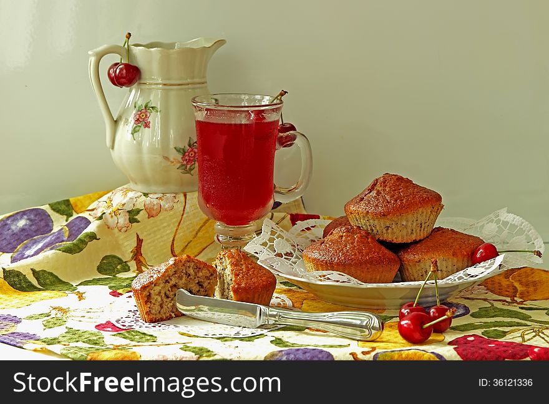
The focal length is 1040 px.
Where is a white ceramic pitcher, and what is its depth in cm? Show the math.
Pixel: (157, 112)
Endpoints: (150, 191), (163, 42)
Span in the image = √((163 − 150)² + (191 − 42)²) = 150 px
Actual span ≈ 13.6 cm
Distance from the camera = focal length × actual span ÷ span in the image = 1040 × 13.6 ÷ 150 = 94.3 cm
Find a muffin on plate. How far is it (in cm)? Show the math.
Pixel: (395, 209)
Endpoints: (345, 206), (440, 211)
Span in the image = √((440 − 345)² + (211 − 206)²) = 95 px
Actual span ≈ 7.7 cm
Distance from the camera = focal length × actual span ÷ span in the image = 1040 × 7.7 ÷ 95 = 84.3 cm
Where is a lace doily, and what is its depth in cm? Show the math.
Pixel: (311, 230)
Endpoints: (246, 250), (543, 245)
Span in the image = √((543 − 246)² + (250 − 245)²) = 297 px
Actual span ≈ 25.0 cm
Distance from the camera = focal length × actual span ÷ span in the image = 1040 × 25.0 ÷ 297 = 87.5 cm
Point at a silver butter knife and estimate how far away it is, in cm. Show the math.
Pixel: (279, 315)
Endpoints: (176, 304), (382, 328)
Span in the image = √((382 − 176)² + (328 − 304)²) = 207 px
Actual span ≈ 15.3 cm
Distance from the camera = focal length × actual span ÷ span in the image = 1040 × 15.3 ÷ 207 = 76.9 cm
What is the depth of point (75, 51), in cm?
102.8
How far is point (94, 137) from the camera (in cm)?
105.0
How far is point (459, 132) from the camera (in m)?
1.044
